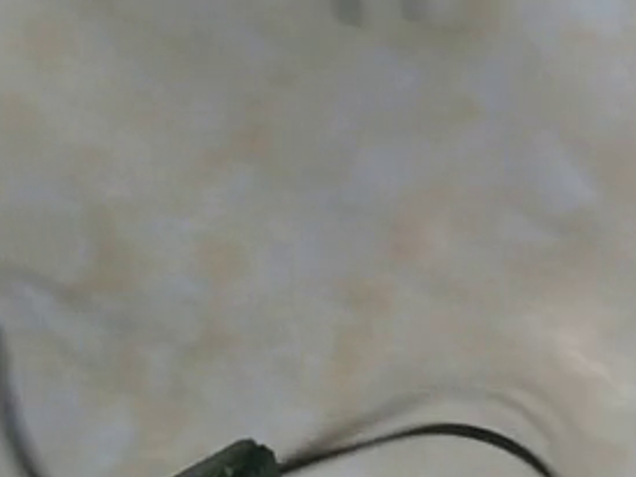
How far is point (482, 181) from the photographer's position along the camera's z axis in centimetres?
21.6

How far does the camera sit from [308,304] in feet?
0.761

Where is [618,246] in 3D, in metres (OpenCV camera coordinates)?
(0.065, 0.001, 0.213)

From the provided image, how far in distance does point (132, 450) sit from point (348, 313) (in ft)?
0.205

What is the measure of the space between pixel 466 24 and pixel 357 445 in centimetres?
9.9

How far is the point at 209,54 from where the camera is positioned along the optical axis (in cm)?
22.2

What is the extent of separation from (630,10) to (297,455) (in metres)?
0.126

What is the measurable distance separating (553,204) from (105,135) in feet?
0.315

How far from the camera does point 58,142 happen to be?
234mm

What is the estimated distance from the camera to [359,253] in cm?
22.6

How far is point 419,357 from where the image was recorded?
9.03 inches

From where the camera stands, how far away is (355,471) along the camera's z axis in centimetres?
24.0

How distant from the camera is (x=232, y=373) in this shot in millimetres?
240

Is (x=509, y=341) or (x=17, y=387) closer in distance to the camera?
(x=509, y=341)

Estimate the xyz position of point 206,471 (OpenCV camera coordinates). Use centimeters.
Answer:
(-1.4, 3.0, 13.5)

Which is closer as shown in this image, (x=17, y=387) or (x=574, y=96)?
(x=574, y=96)

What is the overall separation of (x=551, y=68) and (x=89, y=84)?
96mm

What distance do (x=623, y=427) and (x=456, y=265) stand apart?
5.5 cm

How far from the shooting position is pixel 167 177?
0.758ft

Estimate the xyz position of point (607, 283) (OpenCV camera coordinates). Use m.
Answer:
(0.064, 0.010, 0.216)
